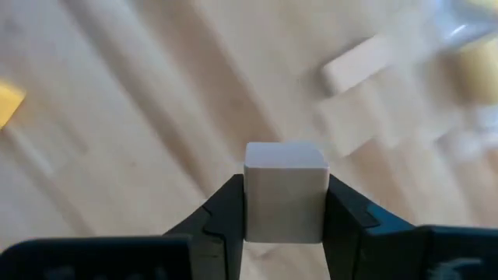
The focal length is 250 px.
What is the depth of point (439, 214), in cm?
27.2
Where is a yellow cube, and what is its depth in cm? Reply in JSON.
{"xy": [11, 93], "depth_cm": 18.6}
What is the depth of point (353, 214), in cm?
6.9
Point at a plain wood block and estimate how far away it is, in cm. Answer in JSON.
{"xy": [285, 166], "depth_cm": 8.3}
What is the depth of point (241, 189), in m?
0.092
